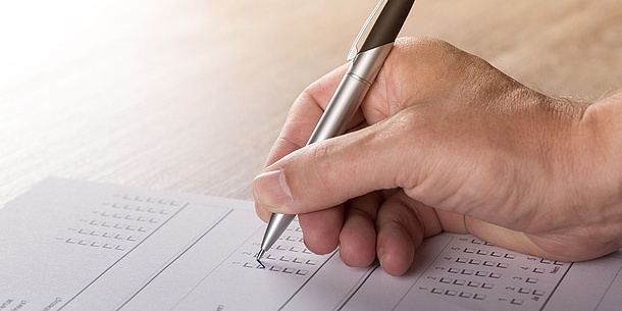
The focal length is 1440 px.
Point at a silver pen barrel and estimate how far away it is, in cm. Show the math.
Pixel: (337, 119)
Edges: (257, 258), (392, 42)
Span in pixels = sqrt((392 - 257)^2 + (258 - 42)^2) = 255 px
True span ≈ 8.3 cm
Depth = focal length * true span / span in pixels = 1440 * 8.3 / 255 = 46.9 cm
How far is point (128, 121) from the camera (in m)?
0.617
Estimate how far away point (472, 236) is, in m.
0.469
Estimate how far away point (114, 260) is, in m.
0.469
